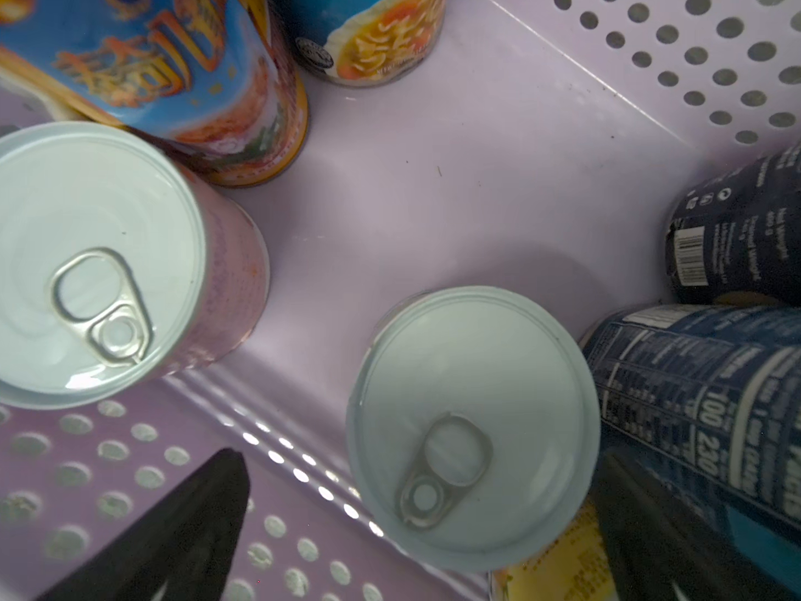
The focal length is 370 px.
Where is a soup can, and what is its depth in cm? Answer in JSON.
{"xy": [90, 270], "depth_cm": 10.5}
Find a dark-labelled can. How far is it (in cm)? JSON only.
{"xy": [774, 410], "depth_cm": 8.3}
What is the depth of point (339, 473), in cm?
16.2
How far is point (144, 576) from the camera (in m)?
0.064
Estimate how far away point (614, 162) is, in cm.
18.4
